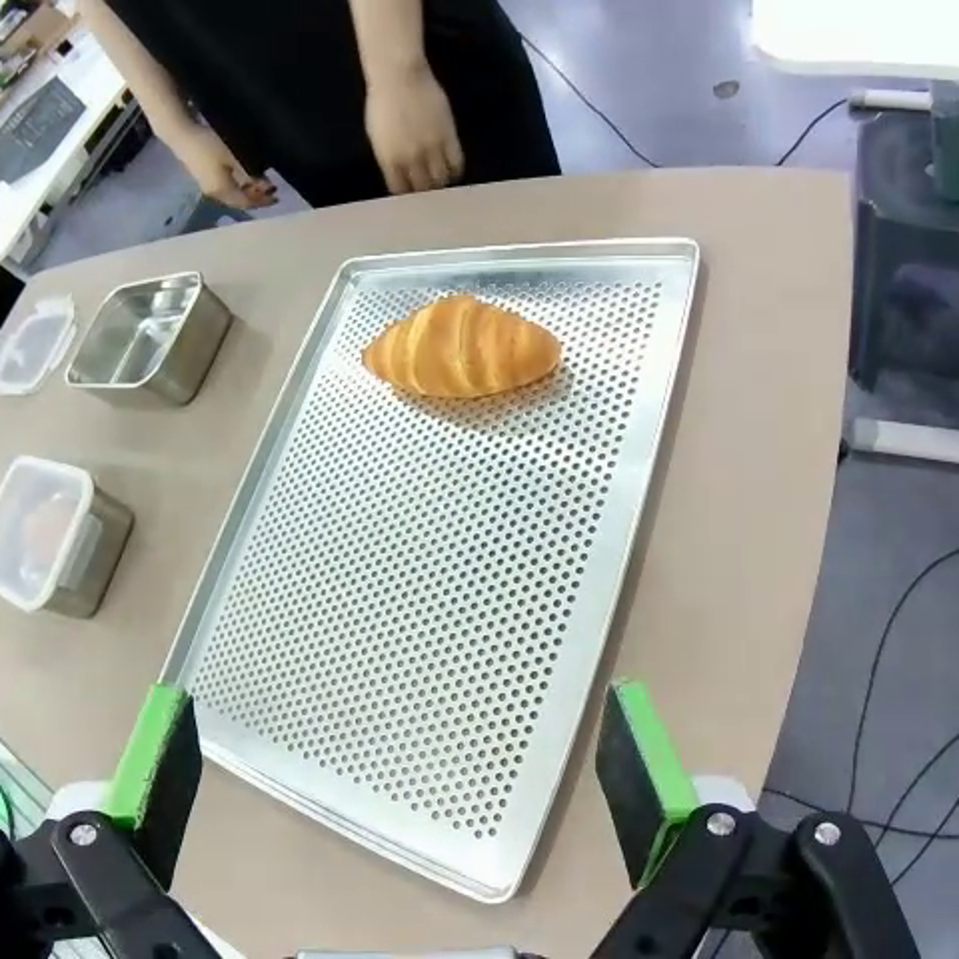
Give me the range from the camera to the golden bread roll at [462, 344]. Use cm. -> 44.1
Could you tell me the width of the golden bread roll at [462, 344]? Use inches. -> 2.7
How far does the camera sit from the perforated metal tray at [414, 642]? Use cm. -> 42.2
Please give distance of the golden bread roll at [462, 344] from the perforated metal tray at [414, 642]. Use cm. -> 18.4
